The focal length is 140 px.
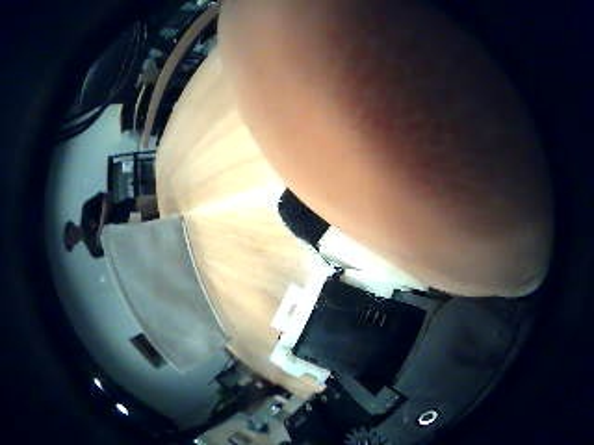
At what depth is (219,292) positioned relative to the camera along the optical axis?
7.45 inches

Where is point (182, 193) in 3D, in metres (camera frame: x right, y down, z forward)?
(-0.191, -0.043, 0.200)

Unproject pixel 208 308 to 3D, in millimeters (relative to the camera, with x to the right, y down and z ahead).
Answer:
(-178, 189, 232)

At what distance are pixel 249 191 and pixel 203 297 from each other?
10.43 inches

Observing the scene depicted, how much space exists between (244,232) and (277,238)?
37 millimetres

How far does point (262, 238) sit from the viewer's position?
0.337 ft

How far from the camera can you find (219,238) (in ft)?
0.470

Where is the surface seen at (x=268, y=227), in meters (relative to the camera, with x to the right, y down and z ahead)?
(-0.018, 0.006, 0.097)

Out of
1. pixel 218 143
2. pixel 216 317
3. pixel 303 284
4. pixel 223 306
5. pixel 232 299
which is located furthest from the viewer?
pixel 216 317

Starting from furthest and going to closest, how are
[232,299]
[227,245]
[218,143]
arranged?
[232,299] > [227,245] > [218,143]

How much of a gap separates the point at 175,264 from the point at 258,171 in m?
0.239

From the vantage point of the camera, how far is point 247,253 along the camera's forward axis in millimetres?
118

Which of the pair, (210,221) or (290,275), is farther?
(210,221)

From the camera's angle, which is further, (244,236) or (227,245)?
(227,245)

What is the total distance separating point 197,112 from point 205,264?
22.6 cm

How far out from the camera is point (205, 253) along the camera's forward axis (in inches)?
7.23

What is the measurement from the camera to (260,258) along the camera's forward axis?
4.31 inches

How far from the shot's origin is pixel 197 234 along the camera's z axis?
18.6 cm

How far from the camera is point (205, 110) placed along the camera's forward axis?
0.122 metres

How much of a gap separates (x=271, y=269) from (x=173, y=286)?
226 millimetres

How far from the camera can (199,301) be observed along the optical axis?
0.719ft

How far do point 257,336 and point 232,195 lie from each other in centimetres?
19.6

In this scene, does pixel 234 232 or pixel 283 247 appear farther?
pixel 234 232
